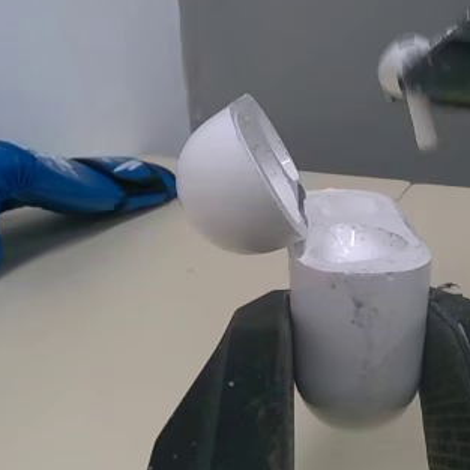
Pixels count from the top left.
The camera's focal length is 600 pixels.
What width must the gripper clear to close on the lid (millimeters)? 19mm
